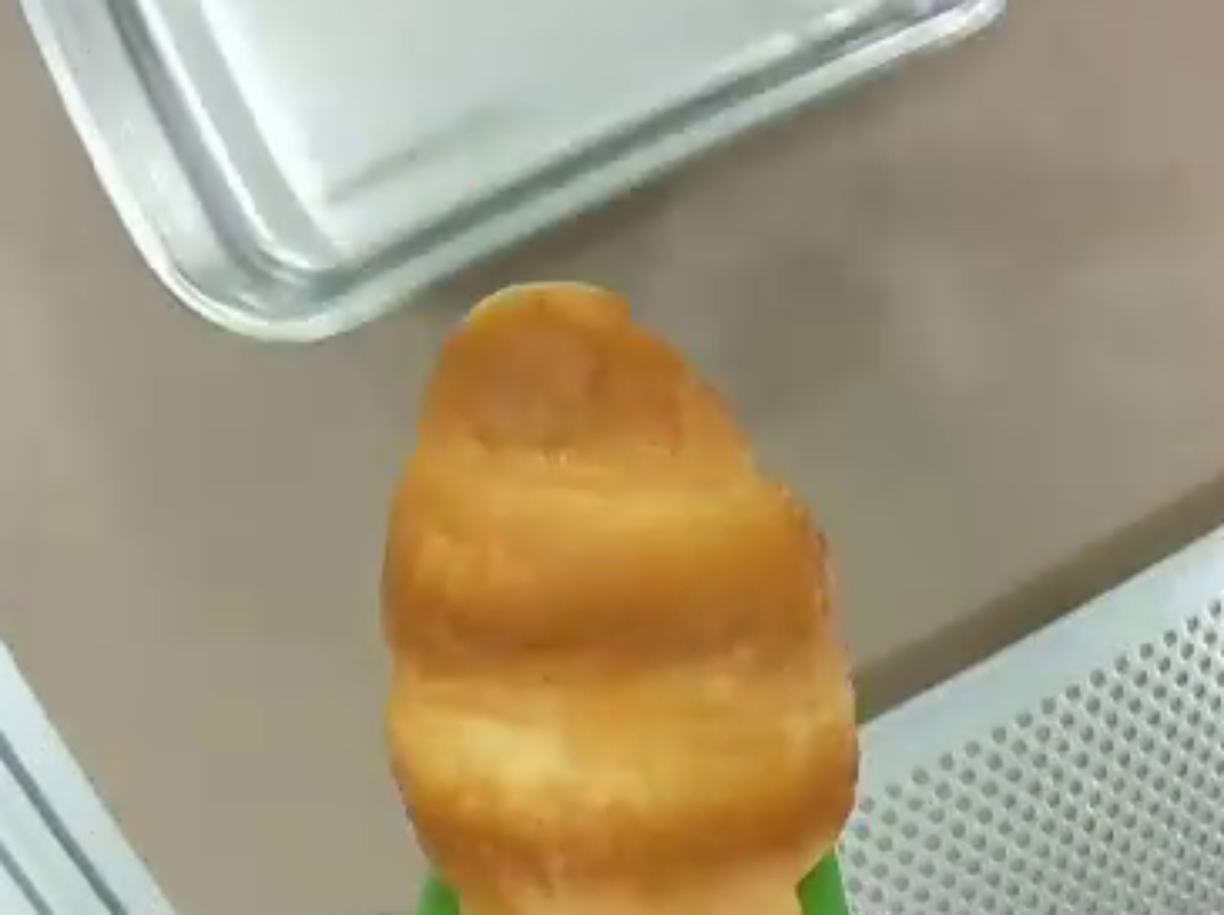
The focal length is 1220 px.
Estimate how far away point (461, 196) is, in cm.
26.1
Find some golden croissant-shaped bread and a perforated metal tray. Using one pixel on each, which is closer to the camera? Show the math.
Golden croissant-shaped bread: pixel (618, 665), depth ≈ 10.3 cm
Perforated metal tray: pixel (1202, 802), depth ≈ 33.0 cm
Comparison: 10.3 < 33.0
Closer: golden croissant-shaped bread
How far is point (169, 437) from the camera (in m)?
0.27
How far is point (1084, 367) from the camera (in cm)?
29.6
